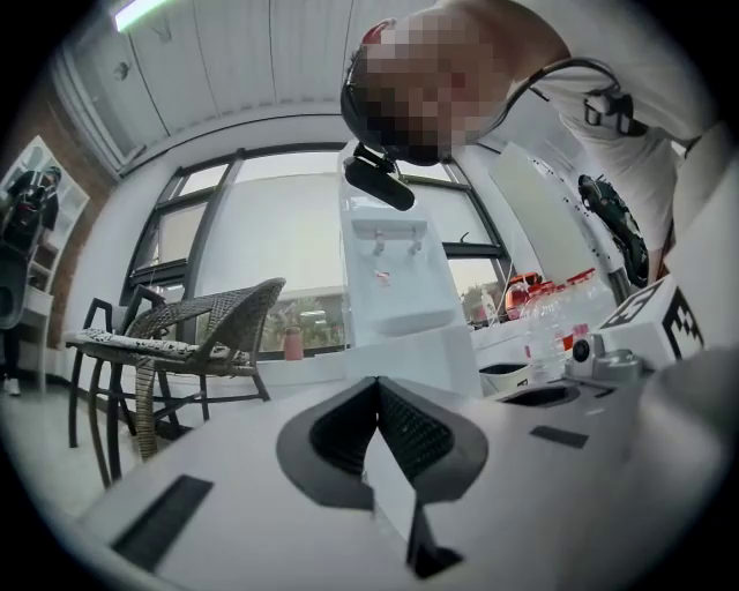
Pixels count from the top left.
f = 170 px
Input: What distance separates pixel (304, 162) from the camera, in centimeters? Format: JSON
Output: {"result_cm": 151.3}
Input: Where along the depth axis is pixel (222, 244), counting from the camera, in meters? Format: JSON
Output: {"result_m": 1.058}
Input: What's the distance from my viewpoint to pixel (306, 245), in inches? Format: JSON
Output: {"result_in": 46.0}
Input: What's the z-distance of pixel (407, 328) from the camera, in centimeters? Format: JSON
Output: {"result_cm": 37.7}
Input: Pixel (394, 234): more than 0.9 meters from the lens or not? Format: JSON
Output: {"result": false}
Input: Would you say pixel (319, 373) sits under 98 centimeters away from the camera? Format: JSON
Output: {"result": true}
